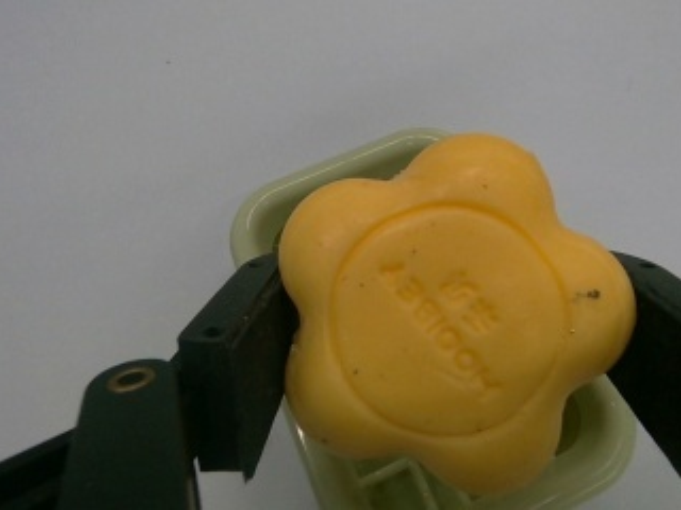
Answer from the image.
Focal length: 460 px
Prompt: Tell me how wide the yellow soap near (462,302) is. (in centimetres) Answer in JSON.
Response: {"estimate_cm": 5.3}

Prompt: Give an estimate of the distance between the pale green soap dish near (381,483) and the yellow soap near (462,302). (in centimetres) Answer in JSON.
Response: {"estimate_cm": 8.5}

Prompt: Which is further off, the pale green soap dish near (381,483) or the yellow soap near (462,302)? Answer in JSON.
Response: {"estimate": "pale green soap dish"}

